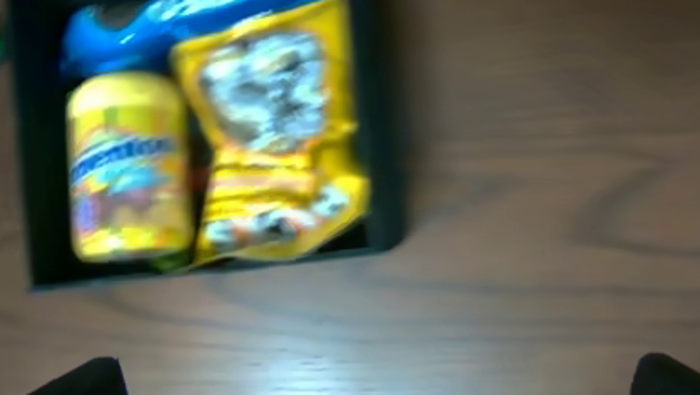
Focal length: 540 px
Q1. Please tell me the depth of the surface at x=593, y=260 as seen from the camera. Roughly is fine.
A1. 302 mm

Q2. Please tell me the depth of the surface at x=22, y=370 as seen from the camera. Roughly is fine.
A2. 392 mm

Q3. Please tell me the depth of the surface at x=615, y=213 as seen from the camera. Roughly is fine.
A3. 300 mm

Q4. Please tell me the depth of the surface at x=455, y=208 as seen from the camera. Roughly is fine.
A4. 322 mm

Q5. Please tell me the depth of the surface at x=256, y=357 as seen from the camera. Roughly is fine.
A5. 350 mm

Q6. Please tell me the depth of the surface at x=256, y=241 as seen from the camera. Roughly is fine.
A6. 285 mm

